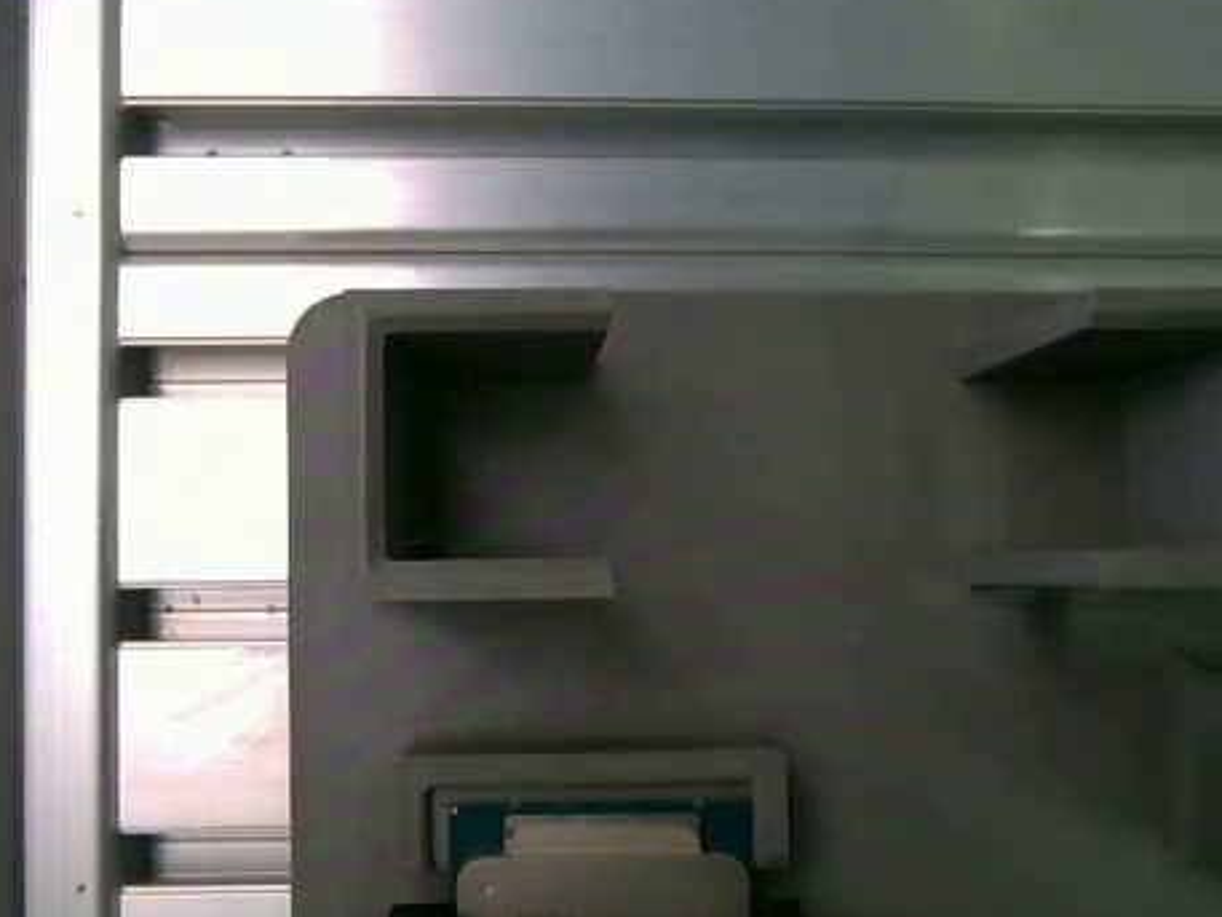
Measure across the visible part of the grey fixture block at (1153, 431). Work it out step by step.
Actual size ≈ 3.7 cm
Edge pixels: (1150, 293), (1158, 587)
Size in the image = √((1158 - 1150)² + (587 - 293)²) = 294 px
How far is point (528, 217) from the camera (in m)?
0.177
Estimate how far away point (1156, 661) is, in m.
0.171
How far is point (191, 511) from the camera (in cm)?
17.3
